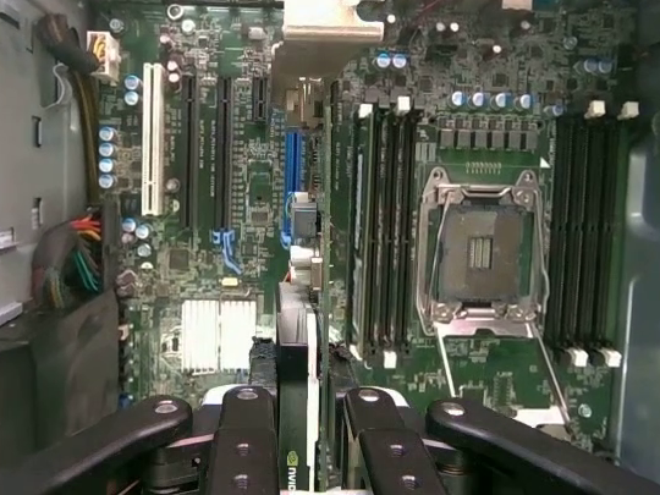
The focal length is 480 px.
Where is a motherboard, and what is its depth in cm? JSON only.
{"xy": [461, 157], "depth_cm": 28.9}
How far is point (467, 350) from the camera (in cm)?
29.7
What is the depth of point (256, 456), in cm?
8.1
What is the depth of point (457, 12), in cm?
28.1
